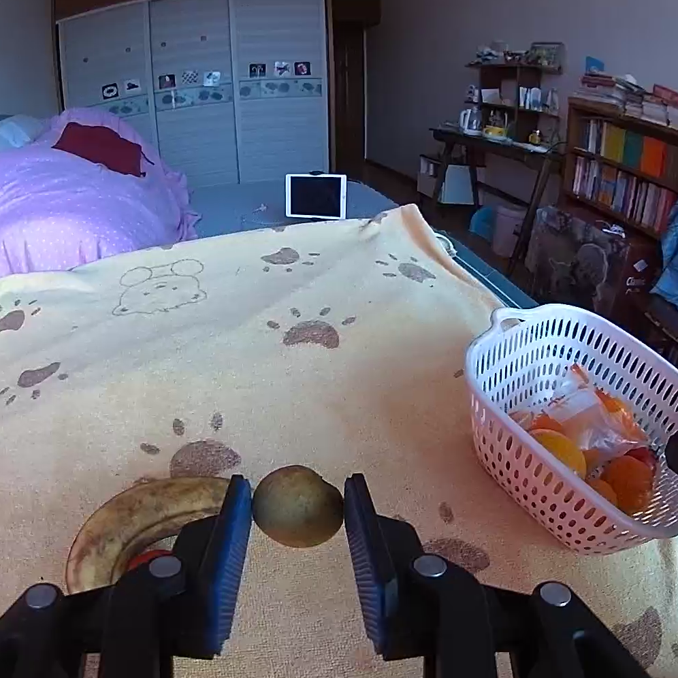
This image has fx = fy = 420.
- Which way, up or down in the image, would the yellow paw-print towel at pixel column 165, row 353 have to slide to end up at the spotted banana at pixel column 148, row 520?
= down
- left or right: which way does the small brownish-green round fruit at pixel column 298, row 506 go to reach the purple cover at pixel column 43, row 224?
= left
- Would the small brownish-green round fruit at pixel column 298, row 506 be too wide for fingers opened to 0.065 m? True or false?
= false
- If the robot picked up the yellow paw-print towel at pixel column 165, row 353, would it need to carry it left or right to reach the purple cover at pixel column 43, row 224?
= left
- Compared with the spotted banana at pixel column 148, row 520, which side is the purple cover at pixel column 43, row 224 on in the image, left or right?
= left
- Moving the yellow paw-print towel at pixel column 165, row 353 toward the purple cover at pixel column 43, row 224: up or down, as seen in the picture?
= up
- Thinking about the yellow paw-print towel at pixel column 165, row 353, would the small brownish-green round fruit at pixel column 298, row 506 need to go farther away from the camera or closer to the camera to end up in the same spot?
= farther
